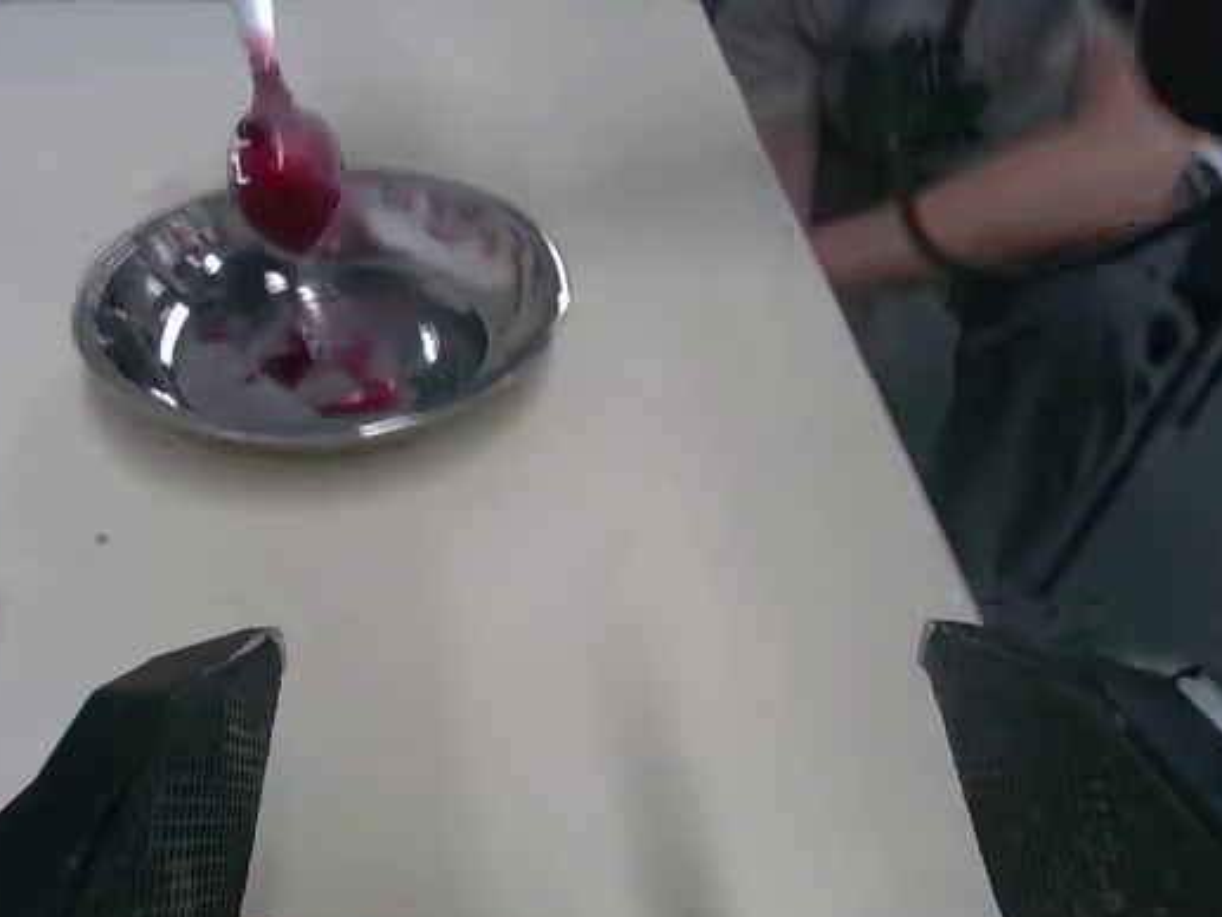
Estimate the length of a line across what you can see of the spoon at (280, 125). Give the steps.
Physical size ~ 2.2 cm
Edges: (236, 125), (326, 127)
Apparent size = sqrt((326 - 236)**2 + (127 - 125)**2) = 90 px
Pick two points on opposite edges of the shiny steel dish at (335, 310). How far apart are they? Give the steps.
Physical size ~ 13.4 cm
Edges: (81, 350), (567, 275)
Apparent size = sqrt((567 - 81)**2 + (350 - 275)**2) = 492 px
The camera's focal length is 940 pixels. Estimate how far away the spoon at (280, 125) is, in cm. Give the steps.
Distance from the camera = focal length * physical size / apparent size = 940 * 2.2 / 90 = 23.0 cm
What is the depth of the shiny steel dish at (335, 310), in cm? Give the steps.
Distance from the camera = focal length * physical size / apparent size = 940 * 13.4 / 492 = 25.6 cm
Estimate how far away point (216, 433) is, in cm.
23.1
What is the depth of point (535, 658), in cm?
20.9
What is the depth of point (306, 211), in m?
0.233
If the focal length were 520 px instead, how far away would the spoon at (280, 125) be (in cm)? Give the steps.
Distance from the camera = focal length * physical size / apparent size = 520 * 2.2 / 90 = 12.7 cm
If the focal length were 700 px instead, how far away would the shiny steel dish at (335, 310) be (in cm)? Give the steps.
Distance from the camera = focal length * physical size / apparent size = 700 * 13.4 / 492 = 19.1 cm
